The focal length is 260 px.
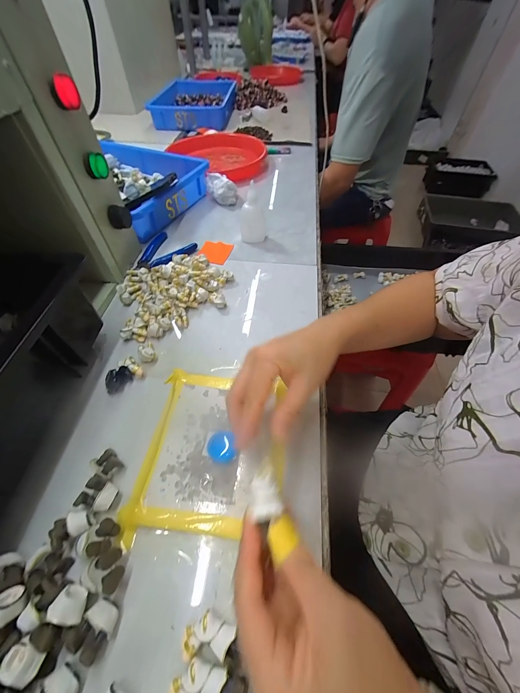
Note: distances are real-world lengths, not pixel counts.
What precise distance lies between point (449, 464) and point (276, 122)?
44.09 inches

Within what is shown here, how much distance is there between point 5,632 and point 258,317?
34.5cm

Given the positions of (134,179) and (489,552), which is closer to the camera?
(489,552)

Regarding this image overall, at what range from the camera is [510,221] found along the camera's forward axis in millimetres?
1885

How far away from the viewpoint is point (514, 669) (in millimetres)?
136

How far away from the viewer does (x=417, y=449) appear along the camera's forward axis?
0.903 feet

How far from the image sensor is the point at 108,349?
33.9 centimetres

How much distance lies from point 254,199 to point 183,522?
44.0 cm

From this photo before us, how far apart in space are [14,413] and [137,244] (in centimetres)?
31.5

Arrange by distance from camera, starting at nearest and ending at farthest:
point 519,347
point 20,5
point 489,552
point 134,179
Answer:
point 489,552 < point 519,347 < point 20,5 < point 134,179

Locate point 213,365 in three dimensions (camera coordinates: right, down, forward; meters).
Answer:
(-0.058, 0.023, 0.326)

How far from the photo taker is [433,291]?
1.015ft

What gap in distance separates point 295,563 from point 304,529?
79 mm

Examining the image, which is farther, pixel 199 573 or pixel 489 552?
pixel 199 573

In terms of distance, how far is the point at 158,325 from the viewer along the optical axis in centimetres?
34.1

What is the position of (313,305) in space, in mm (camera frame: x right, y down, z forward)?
(79, -60, 383)

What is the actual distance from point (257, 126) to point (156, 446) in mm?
1038

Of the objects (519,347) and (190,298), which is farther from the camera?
(190,298)

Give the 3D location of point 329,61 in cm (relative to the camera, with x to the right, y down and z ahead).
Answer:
(48.8, -200.4, 184.4)

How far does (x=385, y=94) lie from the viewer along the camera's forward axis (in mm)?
639

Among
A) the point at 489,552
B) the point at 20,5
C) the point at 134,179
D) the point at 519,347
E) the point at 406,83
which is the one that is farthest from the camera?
the point at 406,83

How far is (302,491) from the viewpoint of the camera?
0.24m

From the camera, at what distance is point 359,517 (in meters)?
0.27
